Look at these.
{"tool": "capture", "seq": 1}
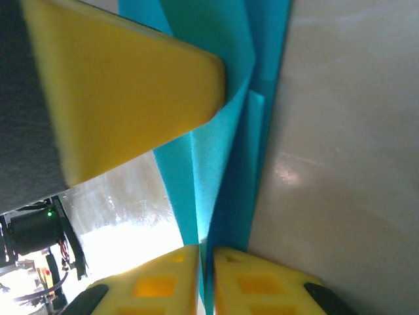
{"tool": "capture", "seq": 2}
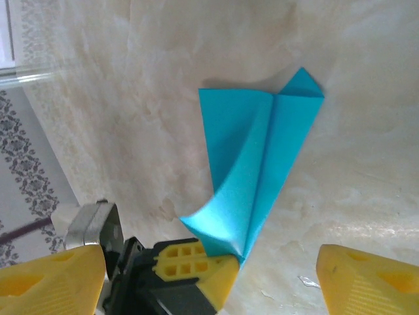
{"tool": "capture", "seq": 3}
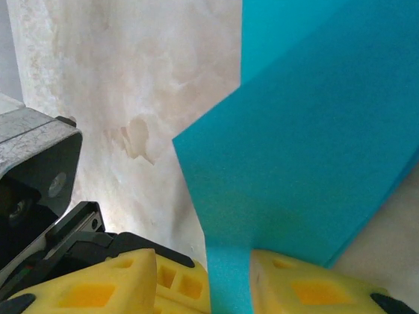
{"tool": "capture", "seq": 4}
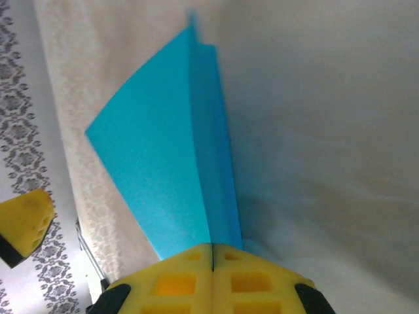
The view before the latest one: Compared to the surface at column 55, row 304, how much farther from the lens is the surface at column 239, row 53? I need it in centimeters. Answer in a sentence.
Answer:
My estimate is 4 centimeters.
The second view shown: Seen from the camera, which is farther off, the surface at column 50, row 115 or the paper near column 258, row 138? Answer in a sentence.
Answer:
The surface at column 50, row 115, it's more distant.
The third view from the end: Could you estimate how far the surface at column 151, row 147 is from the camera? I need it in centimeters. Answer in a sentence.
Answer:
It's about 26 centimeters away.
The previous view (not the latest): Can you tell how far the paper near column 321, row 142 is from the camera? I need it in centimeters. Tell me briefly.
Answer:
Close to 7 centimeters.
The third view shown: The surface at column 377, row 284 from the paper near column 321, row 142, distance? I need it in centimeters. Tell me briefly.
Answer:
Looks like 4 centimeters.
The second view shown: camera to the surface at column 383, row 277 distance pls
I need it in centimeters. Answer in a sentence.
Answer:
I'd say 7 centimeters.
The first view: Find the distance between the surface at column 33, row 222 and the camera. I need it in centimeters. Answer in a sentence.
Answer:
That's 38 centimeters.
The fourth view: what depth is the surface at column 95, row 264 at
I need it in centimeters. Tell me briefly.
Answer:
53 centimeters from the camera.
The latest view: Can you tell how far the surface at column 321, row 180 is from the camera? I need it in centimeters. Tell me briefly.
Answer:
Somewhere near 9 centimeters.
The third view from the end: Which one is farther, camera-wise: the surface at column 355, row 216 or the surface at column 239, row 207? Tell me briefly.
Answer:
Looks like the surface at column 239, row 207.
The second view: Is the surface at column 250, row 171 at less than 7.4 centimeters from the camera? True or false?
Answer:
false
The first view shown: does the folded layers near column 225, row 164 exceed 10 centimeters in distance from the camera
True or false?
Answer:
false
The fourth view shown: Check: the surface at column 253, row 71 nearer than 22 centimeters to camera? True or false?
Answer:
true
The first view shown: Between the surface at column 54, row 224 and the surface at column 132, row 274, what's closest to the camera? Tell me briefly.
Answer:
Going with the surface at column 132, row 274.
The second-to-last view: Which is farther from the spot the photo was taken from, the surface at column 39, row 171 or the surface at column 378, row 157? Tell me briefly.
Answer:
the surface at column 39, row 171
